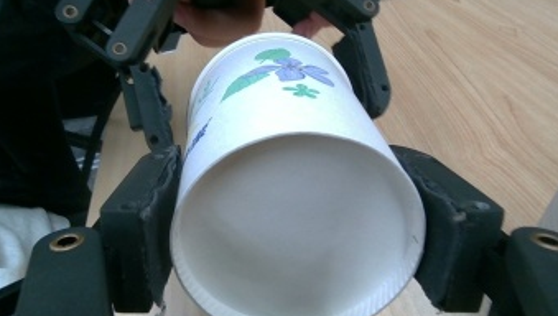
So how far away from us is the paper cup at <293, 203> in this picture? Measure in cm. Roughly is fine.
around 7 cm
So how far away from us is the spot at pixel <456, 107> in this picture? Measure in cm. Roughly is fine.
around 29 cm
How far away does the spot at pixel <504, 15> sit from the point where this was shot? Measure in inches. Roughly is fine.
around 14 in
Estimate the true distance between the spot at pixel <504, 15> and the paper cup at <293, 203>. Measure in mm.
around 390 mm
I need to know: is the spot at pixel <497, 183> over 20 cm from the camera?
yes
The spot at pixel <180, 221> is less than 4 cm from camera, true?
no
